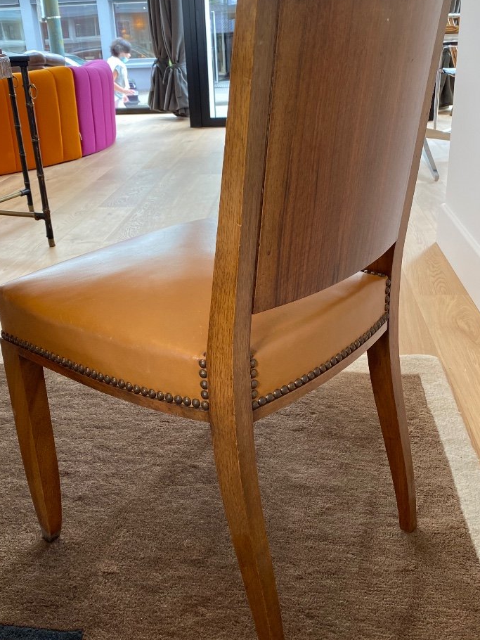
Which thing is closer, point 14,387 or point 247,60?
point 247,60

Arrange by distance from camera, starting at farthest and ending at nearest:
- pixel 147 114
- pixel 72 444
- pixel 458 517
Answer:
pixel 147 114
pixel 72 444
pixel 458 517

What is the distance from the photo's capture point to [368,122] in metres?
0.70

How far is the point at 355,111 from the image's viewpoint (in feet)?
2.20

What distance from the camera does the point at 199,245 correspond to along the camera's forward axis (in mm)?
1002

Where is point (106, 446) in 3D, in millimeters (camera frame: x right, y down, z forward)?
(-283, 267, 1346)

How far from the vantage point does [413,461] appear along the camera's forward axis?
128cm

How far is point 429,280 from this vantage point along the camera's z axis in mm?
2180

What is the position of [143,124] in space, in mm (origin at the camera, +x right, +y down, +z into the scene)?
(-890, -1798, 5788)

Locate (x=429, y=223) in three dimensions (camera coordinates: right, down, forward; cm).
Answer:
(83, -42, 278)

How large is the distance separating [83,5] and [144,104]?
132 cm

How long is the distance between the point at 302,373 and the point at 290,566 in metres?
0.40

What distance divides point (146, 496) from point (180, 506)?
0.07 metres

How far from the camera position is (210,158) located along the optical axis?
429 centimetres

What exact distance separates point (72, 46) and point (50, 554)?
270 inches

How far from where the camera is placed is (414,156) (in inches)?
35.3

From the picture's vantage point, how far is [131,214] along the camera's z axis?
3.09m

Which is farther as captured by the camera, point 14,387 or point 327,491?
point 327,491

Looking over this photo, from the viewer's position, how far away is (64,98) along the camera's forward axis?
398cm

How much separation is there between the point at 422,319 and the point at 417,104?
1.14m

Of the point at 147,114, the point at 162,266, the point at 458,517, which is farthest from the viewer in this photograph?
the point at 147,114

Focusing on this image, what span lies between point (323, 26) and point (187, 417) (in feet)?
1.47

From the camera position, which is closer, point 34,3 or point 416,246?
point 416,246
